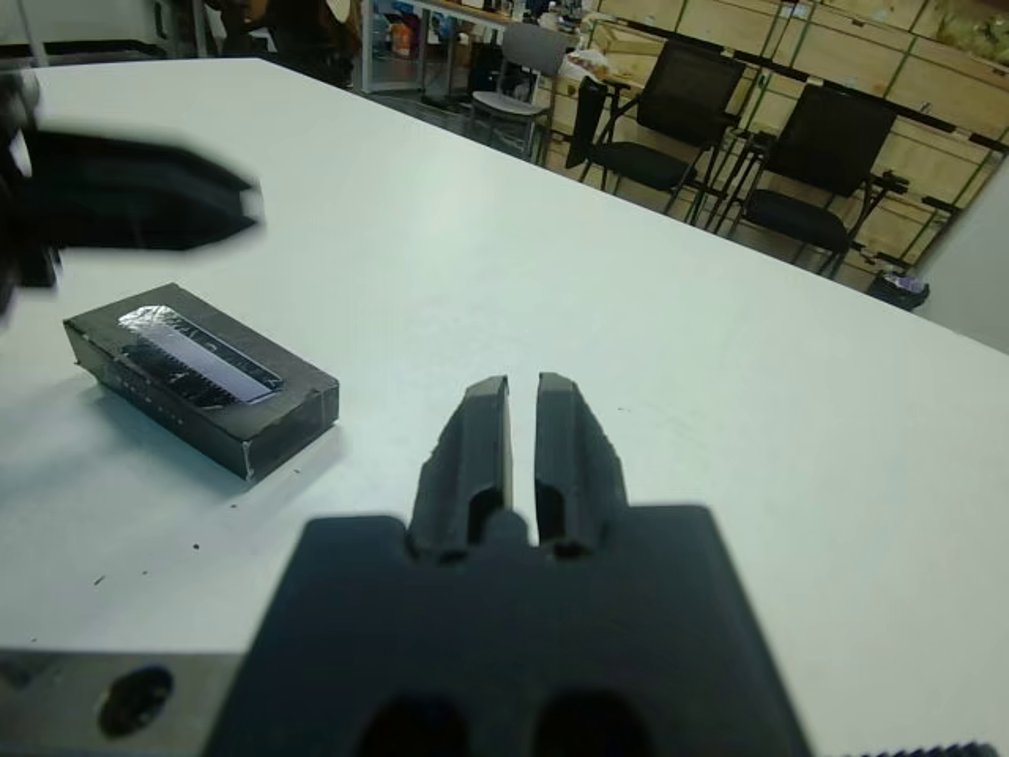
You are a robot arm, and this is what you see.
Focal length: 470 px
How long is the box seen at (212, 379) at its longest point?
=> 0.119 m.
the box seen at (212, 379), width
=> 0.060 m.
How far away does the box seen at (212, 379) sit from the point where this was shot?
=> 0.207 m.
